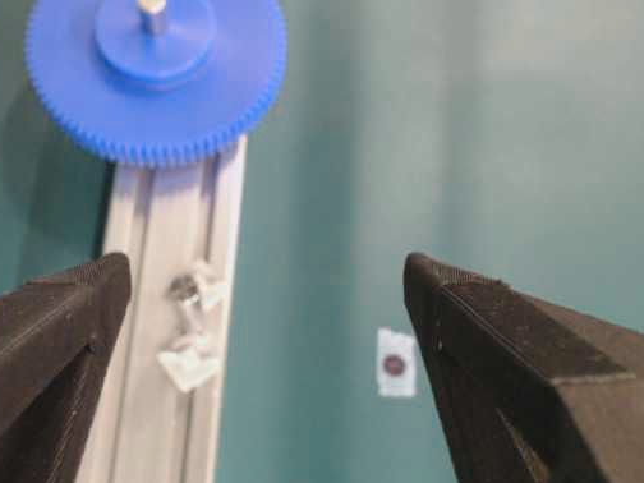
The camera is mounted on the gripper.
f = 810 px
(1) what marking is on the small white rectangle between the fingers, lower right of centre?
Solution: It has a dark round dot on it.
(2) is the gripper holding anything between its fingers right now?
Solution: No, there's nothing gripped between the fingers.
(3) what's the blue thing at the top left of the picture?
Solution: It's a blue gear with teeth around its rim.
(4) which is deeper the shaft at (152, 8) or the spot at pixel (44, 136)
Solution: The spot at pixel (44, 136).
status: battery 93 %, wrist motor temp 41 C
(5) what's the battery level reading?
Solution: The battery is at 93 %.
